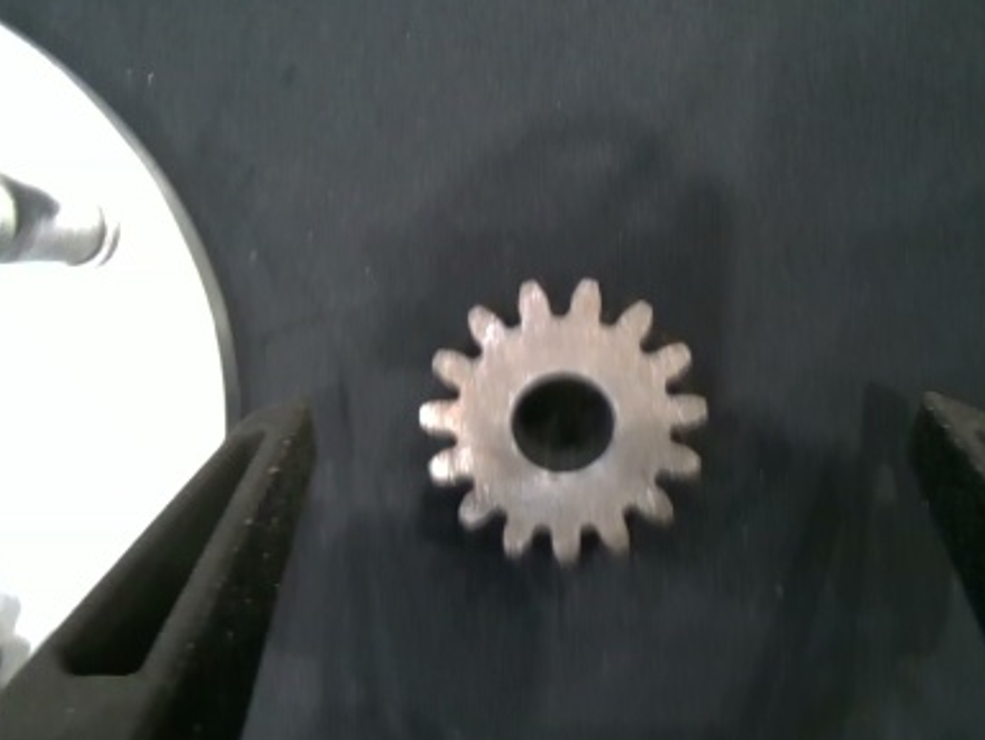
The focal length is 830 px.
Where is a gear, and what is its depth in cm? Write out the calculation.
Location: (566, 354)
Opposite edges: (532, 282), (588, 529)
Span in pixels = √((588 − 532)² + (529 − 282)²) = 253 px
Physical span ≈ 3.7 cm
Distance = focal length × physical span / span in pixels = 830 × 3.7 / 253 = 12.1 cm
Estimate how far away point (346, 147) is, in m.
0.14
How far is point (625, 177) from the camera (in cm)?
13.7
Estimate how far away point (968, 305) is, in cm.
13.9
